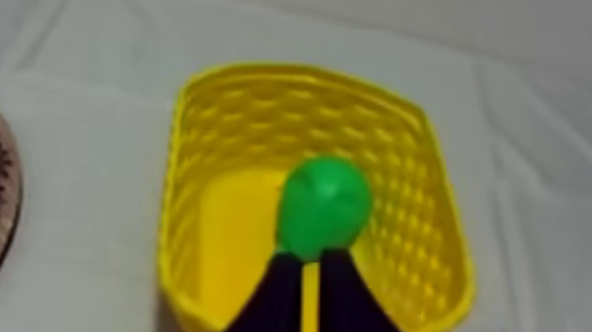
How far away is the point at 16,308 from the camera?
14.85 inches

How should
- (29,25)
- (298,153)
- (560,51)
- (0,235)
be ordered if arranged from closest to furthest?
(0,235) < (298,153) < (29,25) < (560,51)

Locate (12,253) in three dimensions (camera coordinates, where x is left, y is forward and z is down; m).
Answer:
(0.197, 0.403, 0.062)

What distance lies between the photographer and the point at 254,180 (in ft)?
1.60

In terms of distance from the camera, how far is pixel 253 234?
45.6cm

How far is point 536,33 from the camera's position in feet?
2.15

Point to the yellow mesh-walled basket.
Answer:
(241,130)

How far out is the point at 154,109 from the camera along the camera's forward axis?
524mm

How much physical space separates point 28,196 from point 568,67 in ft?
1.93

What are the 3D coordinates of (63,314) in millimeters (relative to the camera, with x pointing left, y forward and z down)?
(151, 383, 98)

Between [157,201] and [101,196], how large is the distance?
4.3cm

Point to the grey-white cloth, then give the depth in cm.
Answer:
[81,33], 57.0 cm

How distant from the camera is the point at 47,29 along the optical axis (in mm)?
563

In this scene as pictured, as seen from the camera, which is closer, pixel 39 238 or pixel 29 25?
pixel 39 238

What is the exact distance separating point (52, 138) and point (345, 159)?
0.23 m

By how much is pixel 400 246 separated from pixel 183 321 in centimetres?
18.0

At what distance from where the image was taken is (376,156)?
465mm

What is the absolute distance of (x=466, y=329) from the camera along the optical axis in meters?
0.44

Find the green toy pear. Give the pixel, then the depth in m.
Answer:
[325, 203], 0.422 m

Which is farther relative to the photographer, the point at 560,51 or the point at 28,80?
the point at 560,51
